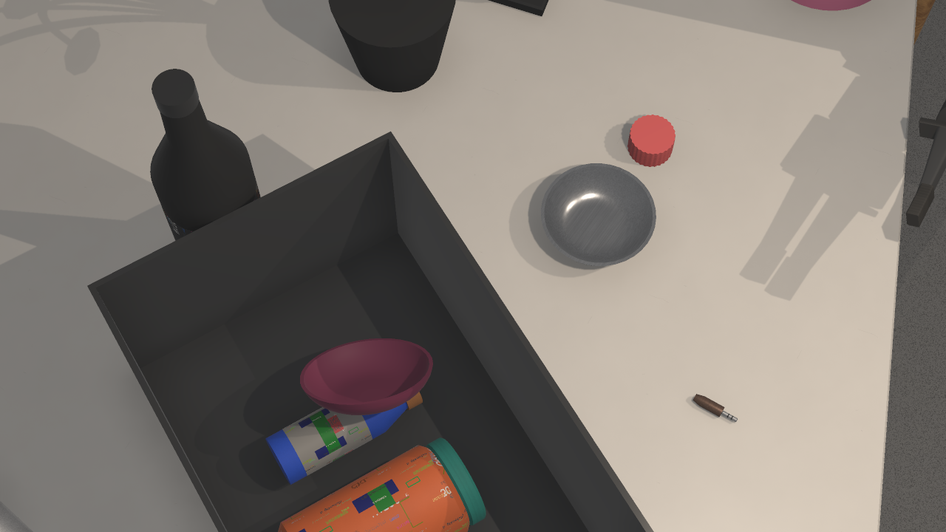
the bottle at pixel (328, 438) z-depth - 1.2m.
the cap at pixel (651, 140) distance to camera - 1.4m.
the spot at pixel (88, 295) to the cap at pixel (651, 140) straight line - 0.5m.
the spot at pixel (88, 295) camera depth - 1.3m.
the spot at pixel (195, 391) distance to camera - 1.3m.
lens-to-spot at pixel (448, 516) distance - 1.2m.
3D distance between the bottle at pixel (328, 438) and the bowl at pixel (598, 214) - 0.3m.
